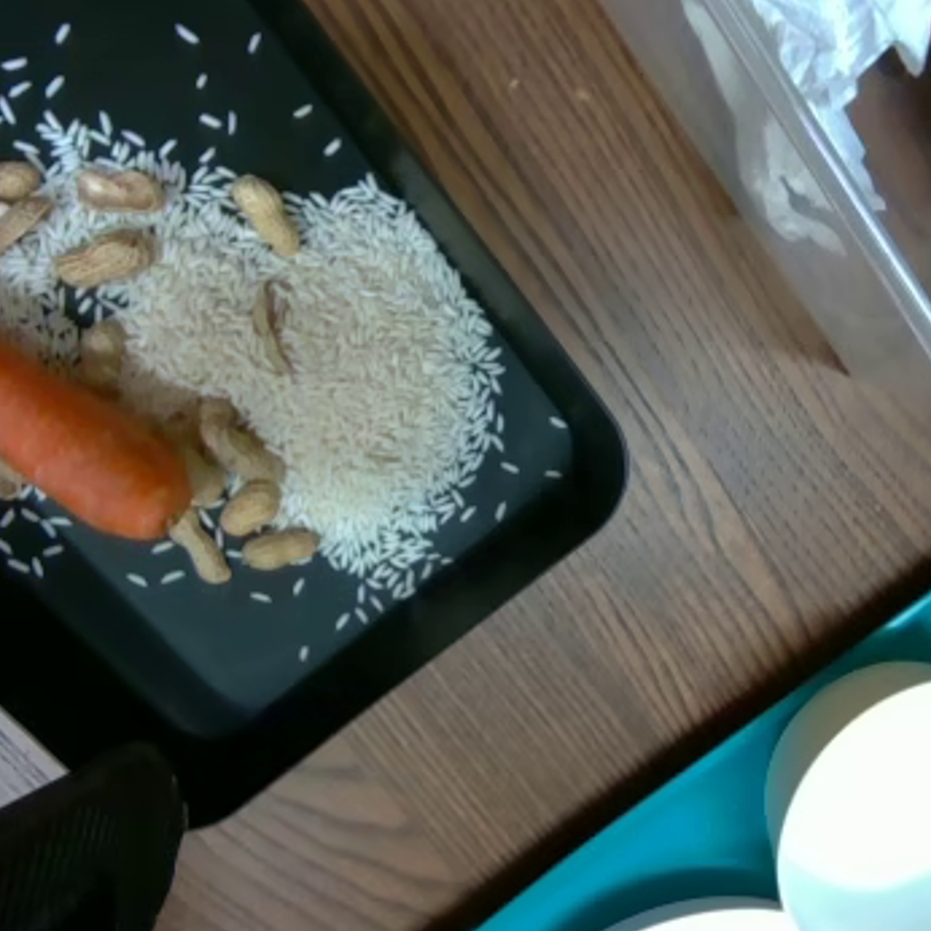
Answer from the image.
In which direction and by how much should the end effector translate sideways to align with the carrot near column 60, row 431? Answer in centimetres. Something like 14.6 cm left.
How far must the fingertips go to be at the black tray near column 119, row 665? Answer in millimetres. It's 245 mm.
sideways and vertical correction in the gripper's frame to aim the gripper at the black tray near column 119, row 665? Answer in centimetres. It's 15.6 cm left and 10.6 cm down.
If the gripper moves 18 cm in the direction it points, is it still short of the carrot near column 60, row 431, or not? Nope
